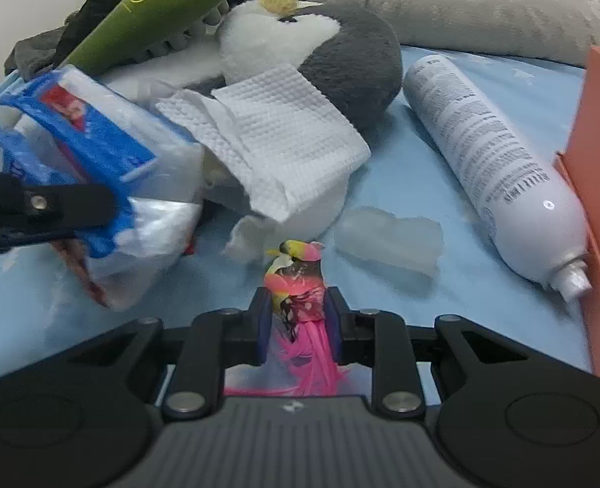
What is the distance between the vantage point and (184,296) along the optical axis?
20.2 cm

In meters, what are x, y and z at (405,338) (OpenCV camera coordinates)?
(0.025, 0.023, 0.083)

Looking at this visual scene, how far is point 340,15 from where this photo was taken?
23.4 cm

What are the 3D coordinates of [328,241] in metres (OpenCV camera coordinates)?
(0.017, -0.002, 0.225)

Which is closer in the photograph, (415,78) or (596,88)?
(596,88)

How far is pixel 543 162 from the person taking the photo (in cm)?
17.9

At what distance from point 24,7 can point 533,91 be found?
172.5cm

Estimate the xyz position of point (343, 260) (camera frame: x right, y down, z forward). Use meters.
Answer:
(0.025, 0.010, 0.214)

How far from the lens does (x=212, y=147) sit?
0.579 ft

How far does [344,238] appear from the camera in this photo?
21.7 cm

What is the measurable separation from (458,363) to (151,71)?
25.0 cm

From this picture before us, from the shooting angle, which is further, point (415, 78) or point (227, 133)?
point (415, 78)

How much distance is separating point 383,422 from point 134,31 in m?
0.257

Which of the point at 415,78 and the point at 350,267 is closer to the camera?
the point at 350,267

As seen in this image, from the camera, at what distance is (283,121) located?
0.203 m

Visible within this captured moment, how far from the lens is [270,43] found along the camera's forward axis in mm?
217

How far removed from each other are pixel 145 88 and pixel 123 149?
8.4cm

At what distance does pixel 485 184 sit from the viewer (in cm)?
19.9

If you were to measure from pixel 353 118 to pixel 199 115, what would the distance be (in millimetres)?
110

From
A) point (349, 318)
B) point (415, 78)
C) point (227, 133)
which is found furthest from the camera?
point (415, 78)

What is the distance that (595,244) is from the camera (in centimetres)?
15.9

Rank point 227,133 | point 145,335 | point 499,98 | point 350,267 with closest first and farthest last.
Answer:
1. point 145,335
2. point 227,133
3. point 350,267
4. point 499,98

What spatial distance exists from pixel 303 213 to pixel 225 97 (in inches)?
3.07
